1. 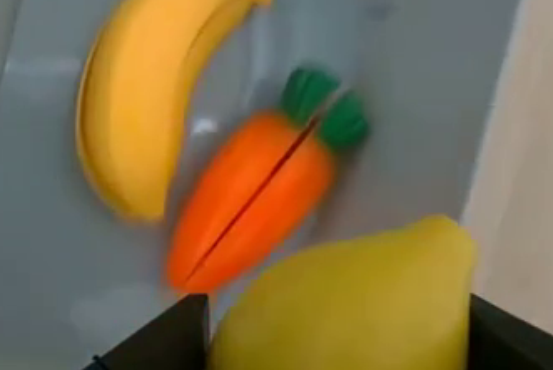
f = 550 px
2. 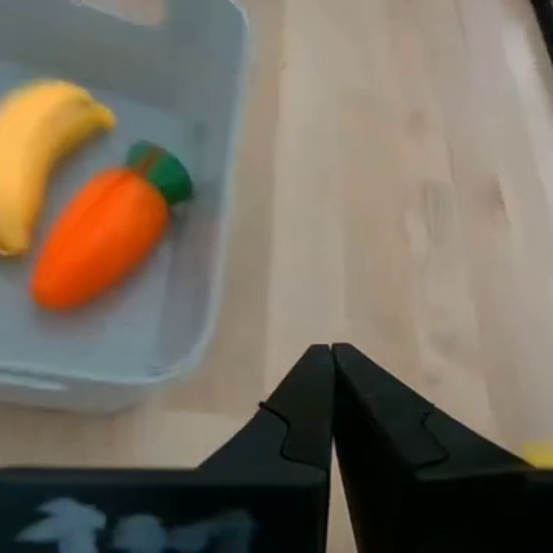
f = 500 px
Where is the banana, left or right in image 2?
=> left
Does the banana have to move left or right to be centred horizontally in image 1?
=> right
